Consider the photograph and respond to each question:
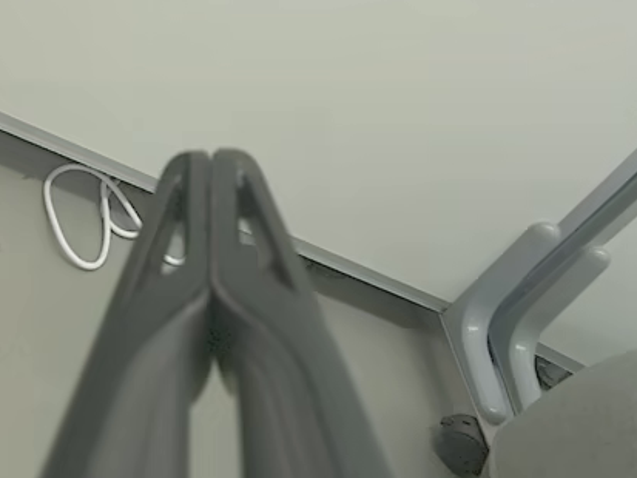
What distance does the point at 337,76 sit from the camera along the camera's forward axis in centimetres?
75.8

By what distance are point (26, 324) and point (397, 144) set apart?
1.381ft

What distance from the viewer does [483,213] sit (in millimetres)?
898

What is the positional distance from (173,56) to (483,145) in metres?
0.35

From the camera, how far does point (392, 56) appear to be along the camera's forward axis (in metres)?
0.75

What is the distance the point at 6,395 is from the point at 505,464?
0.45 m

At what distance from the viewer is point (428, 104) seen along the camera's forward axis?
0.79 metres

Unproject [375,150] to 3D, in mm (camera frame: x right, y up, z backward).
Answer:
(63, 97, -824)

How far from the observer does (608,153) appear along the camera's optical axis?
0.85m

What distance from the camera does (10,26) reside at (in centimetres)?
68.5

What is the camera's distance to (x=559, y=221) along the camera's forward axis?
91.5 cm

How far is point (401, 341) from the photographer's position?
1015 mm

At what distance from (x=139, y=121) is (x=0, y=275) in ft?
0.69

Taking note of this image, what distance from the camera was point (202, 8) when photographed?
27.30 inches

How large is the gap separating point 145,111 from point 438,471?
0.51 m

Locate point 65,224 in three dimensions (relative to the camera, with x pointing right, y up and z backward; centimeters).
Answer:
(-27.7, 1.5, -81.2)

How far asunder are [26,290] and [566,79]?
584 mm

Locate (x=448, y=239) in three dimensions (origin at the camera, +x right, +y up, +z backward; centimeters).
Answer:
(15.2, 0.2, -92.1)
